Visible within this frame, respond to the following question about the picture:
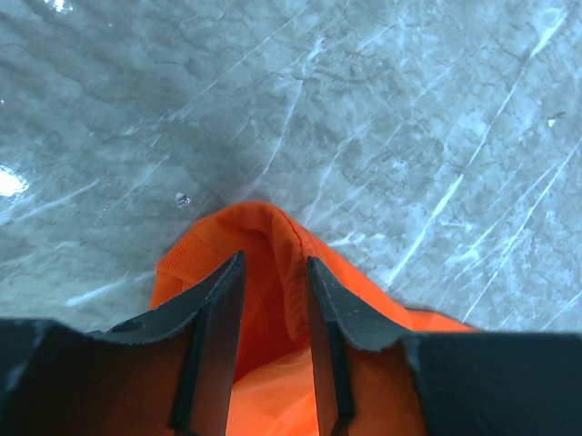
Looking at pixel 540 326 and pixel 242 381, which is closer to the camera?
pixel 242 381

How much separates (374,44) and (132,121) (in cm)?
11.3

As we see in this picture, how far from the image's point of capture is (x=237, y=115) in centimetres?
15.2

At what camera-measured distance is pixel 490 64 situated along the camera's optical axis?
200 mm

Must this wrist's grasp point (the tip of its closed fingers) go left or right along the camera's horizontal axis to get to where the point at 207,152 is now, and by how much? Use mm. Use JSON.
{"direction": "left", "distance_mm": 29}

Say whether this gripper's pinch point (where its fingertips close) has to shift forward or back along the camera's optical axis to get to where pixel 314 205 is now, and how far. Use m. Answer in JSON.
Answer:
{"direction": "forward", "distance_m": 0.038}

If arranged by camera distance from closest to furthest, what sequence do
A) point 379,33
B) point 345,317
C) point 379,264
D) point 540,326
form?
point 345,317, point 379,33, point 379,264, point 540,326

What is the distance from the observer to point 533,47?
8.23 inches

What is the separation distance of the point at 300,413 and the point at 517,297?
23.1 cm

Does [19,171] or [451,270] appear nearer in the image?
[19,171]

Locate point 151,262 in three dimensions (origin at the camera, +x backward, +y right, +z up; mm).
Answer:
(-161, -63, -19)

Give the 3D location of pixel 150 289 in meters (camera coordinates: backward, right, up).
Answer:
(-0.166, -0.065, -0.032)

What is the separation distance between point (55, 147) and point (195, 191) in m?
0.054

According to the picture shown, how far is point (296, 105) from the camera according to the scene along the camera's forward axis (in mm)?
161

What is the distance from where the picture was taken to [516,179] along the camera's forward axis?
0.829ft

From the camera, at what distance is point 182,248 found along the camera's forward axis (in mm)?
156

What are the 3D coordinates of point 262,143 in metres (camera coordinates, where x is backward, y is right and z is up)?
(-0.161, -0.012, 0.035)

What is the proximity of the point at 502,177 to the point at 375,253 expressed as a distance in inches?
4.34

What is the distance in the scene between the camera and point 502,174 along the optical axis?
0.800 ft

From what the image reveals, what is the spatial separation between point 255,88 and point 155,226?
0.074 m

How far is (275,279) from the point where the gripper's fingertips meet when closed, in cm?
2.7

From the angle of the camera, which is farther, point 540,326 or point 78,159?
point 540,326

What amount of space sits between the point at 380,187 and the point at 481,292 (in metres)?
0.162

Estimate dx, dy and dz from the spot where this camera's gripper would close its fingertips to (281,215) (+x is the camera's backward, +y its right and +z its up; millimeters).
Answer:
(-6, 2, 20)

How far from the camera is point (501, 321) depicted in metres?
0.328

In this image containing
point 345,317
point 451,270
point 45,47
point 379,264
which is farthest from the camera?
point 451,270

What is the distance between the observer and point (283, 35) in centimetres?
14.6
